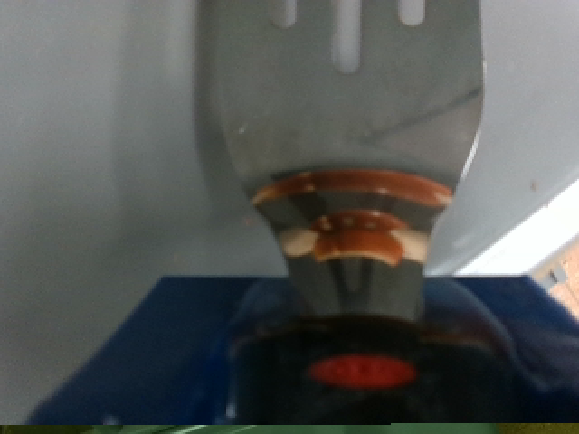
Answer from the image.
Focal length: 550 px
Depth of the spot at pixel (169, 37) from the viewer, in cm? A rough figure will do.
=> Approx. 11 centimeters.
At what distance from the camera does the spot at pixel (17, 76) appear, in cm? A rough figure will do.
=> Approx. 11 centimeters.
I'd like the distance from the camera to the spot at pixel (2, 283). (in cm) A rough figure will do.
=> Approx. 11 centimeters.
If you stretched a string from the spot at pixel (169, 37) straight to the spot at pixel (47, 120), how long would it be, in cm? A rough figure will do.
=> Approx. 3 centimeters.
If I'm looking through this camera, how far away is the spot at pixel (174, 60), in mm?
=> Approx. 114 millimeters.
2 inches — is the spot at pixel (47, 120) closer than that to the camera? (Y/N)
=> N.
